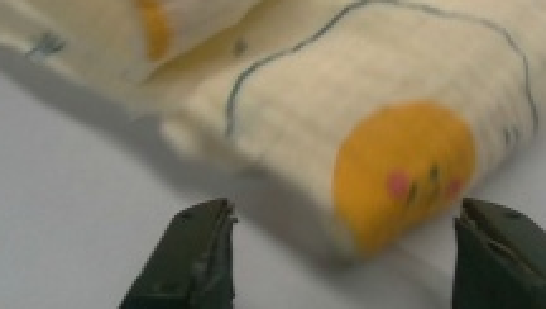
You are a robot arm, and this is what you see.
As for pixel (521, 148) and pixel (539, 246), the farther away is pixel (521, 148).
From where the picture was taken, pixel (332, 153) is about 14 centimeters away.
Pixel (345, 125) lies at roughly 14 centimeters from the camera.
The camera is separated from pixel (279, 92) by 14 centimeters.
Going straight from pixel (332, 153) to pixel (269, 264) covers 4 centimeters.
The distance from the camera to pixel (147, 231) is 16 centimeters.
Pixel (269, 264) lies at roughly 15 centimeters from the camera.
